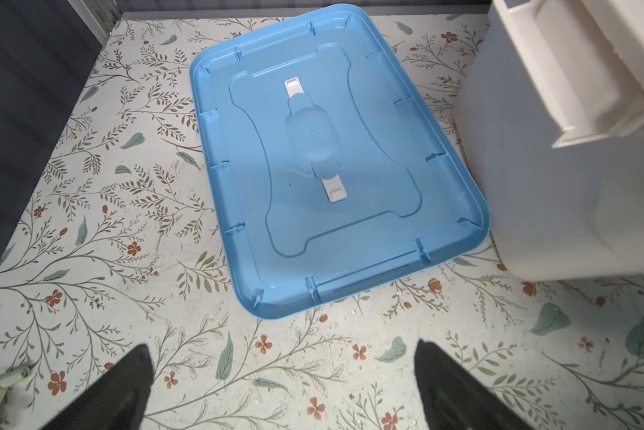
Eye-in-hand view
Query: Robot, is the blue lid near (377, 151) under 4 inches from your finger tips? Return JSON.
Result: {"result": false}
